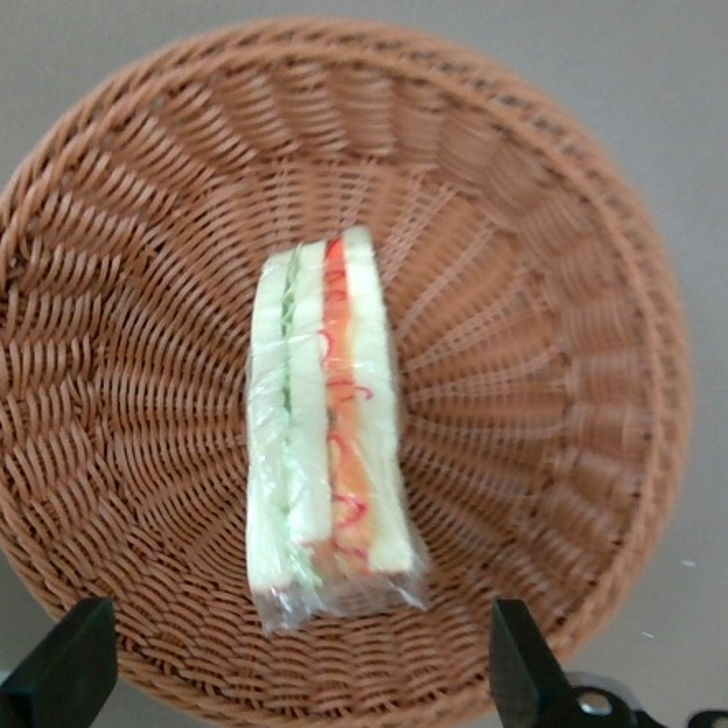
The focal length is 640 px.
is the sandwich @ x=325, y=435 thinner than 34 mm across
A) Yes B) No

B)

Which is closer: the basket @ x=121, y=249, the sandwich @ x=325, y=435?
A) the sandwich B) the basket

A)

